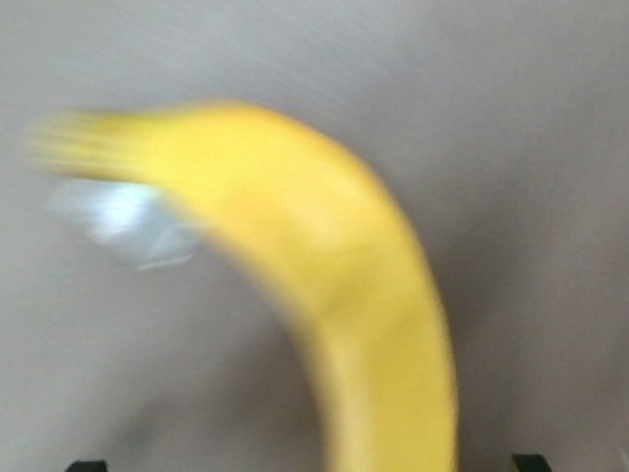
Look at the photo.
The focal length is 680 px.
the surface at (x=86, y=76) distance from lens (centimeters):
19.1
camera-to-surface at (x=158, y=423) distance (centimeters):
20.4
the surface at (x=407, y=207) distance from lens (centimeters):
19.8
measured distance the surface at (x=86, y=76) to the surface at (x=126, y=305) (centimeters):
6.5
